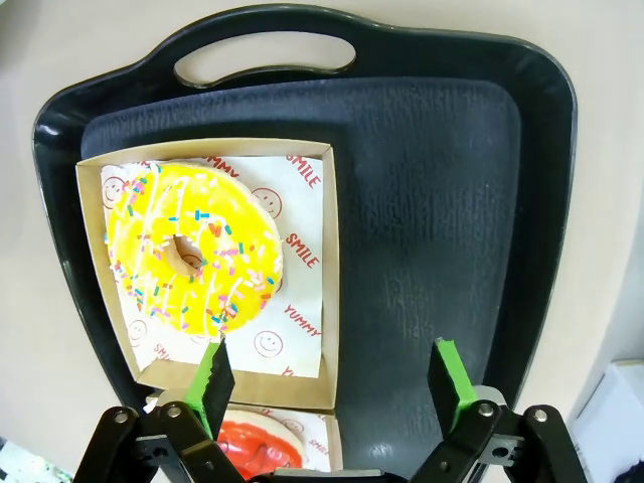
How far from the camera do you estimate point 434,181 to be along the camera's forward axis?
0.174 metres

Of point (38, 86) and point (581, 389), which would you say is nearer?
point (38, 86)

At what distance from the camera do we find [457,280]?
195 millimetres

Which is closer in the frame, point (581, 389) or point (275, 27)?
point (275, 27)

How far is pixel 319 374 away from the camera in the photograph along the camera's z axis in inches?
7.92

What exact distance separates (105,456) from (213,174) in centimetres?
11.8

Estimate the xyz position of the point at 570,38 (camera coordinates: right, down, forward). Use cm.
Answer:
(12.9, -11.0, 13.6)

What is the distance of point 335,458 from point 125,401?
0.169 m

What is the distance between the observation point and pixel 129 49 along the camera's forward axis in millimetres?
161

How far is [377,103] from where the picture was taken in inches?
6.39

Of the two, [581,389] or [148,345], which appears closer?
[148,345]

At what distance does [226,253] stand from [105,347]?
14.5cm

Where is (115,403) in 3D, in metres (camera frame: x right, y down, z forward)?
(-0.198, 0.147, 0.287)

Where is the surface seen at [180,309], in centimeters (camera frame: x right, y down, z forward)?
(-7.3, 3.1, 17.5)

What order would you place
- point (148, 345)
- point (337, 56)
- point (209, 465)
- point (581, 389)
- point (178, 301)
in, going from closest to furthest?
point (209, 465) < point (337, 56) < point (178, 301) < point (148, 345) < point (581, 389)

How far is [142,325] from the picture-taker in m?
0.192

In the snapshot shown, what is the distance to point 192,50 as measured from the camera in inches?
5.32

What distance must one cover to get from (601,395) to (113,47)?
78.14 inches

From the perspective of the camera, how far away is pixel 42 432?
361 mm

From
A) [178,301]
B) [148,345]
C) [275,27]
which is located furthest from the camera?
[148,345]

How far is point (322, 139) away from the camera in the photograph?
17.2 centimetres

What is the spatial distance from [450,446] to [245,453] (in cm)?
20.1

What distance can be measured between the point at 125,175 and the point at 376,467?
292mm
